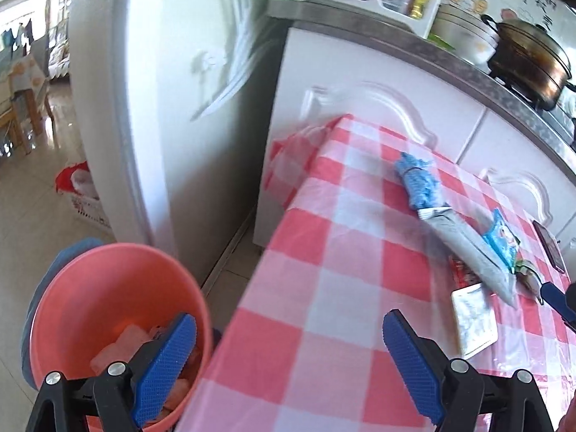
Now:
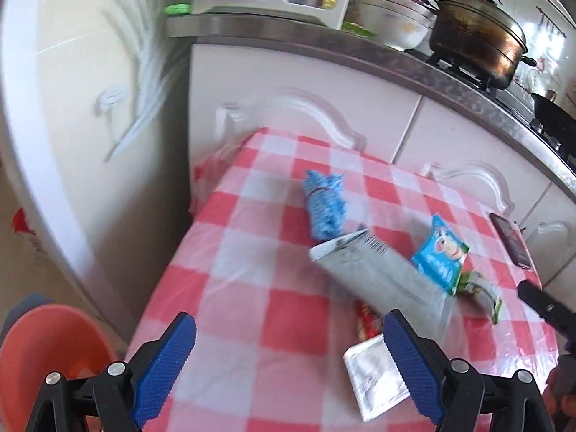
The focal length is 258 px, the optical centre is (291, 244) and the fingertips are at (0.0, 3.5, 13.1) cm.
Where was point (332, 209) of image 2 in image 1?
[429, 184]
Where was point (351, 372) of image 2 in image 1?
[457, 311]
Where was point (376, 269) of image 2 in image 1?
[465, 235]
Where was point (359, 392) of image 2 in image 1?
[461, 331]
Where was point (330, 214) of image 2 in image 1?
[428, 188]
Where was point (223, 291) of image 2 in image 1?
[345, 236]
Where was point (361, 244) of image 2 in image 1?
[451, 216]
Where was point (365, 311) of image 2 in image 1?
[459, 267]
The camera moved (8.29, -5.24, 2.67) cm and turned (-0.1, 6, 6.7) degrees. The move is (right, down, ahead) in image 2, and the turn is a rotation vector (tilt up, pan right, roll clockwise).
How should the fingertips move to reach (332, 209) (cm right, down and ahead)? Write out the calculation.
Match in image 1: (429, 184)
Lens distortion: too large to triangulate
Depth by eye: about 25.6 cm
Right of the camera = (x - centre x) * depth / focal length = (332 - 291) * 25.6 / 258 = 4.1 cm
Down from the camera = (y - centre y) * depth / focal length = (209 - 244) * 25.6 / 258 = -3.5 cm
Offset = (right, down, depth) - fingertips = (4.1, -3.5, 25.6) - (0.0, 3.5, 13.1) = (4.1, -7.0, 12.5) cm
Between the fingers? no
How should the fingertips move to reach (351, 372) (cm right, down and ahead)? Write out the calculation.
Match in image 1: (457, 311)
Lens distortion: significant, but it mostly cancels in the depth
Without the rotation = (457, 311) rotated by (0.1, -6, -6.7) degrees = (427, 289)
Disparity in y = 289 - 372 = -83 px
Pixels from centre = 289 - 244 = 45 px
Depth = (focal length * move down - pixels from centre * move ahead) / disparity = (258 * (-5.24) - 45 * 2.67) / (-83) = (-1351.92 - 120.15) / (-83) = -1472.07 / (-83) = 17.7 cm
Right of the camera: about 4.7 cm
Down from the camera: about 9.9 cm
Offset = (right, down, depth) - fingertips = (4.7, 9.9, 17.7) - (0.0, 3.5, 13.1) = (4.7, 6.4, 4.6) cm
Between the fingers? no
